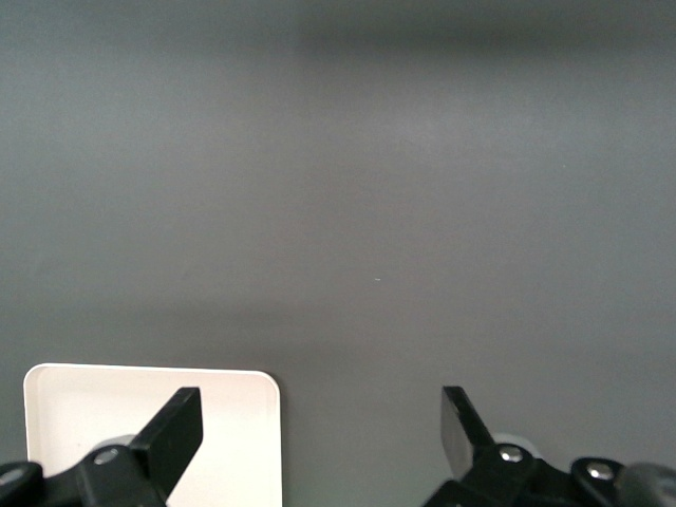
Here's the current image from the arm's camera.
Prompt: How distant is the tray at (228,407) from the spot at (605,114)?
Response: roughly 65.3 centimeters

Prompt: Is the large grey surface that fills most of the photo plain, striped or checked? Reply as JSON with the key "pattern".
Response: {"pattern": "plain"}

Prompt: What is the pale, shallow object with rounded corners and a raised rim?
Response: A tray

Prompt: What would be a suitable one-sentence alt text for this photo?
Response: Two black gripper fingers reach over a grey surface, with a pale tray at the lower left.

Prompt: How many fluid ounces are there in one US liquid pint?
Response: 16 fluid ounces

